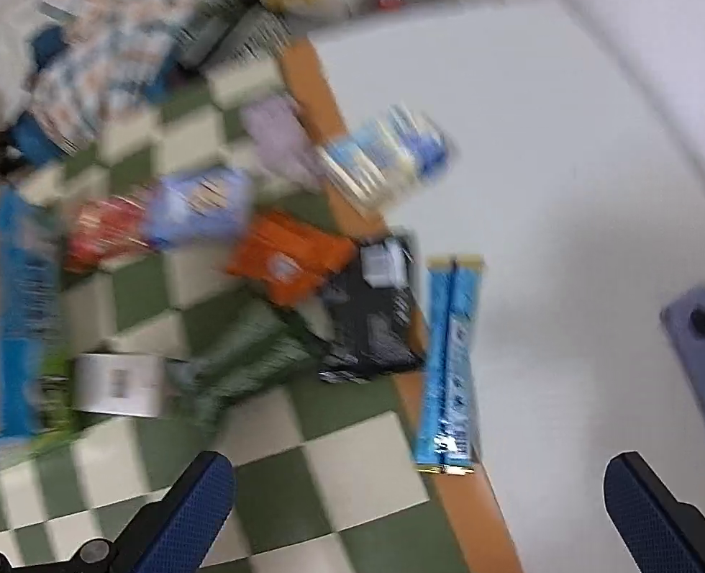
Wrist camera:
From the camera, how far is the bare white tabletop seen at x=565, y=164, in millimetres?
Approximately 390 millimetres.
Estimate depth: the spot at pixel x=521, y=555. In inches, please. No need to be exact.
Maybe 11 inches.
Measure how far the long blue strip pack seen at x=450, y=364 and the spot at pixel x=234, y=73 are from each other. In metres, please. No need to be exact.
I get 0.42 metres.
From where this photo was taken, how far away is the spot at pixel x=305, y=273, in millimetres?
Maybe 365 millimetres.
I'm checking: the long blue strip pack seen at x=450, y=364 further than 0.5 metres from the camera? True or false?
False
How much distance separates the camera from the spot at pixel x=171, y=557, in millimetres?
78 millimetres, roughly.
